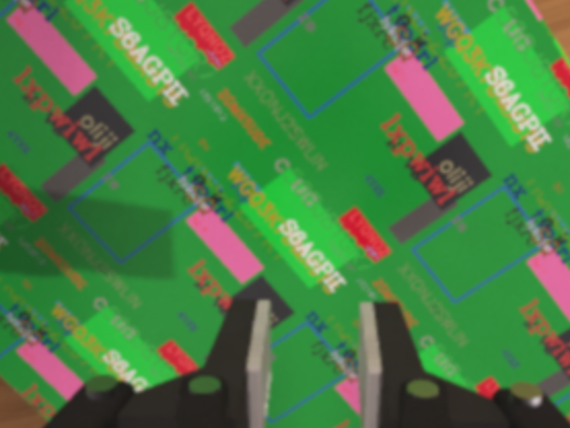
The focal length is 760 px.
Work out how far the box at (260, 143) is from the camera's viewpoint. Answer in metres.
The camera is 0.17 metres from the box at (260, 143).
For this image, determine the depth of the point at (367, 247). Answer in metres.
Estimated at 0.17 metres.
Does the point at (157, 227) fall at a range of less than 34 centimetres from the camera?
yes
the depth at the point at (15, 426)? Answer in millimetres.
Somewhere near 251 millimetres.
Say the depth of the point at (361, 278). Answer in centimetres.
I'd estimate 18 centimetres.
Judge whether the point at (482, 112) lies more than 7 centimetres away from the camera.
yes
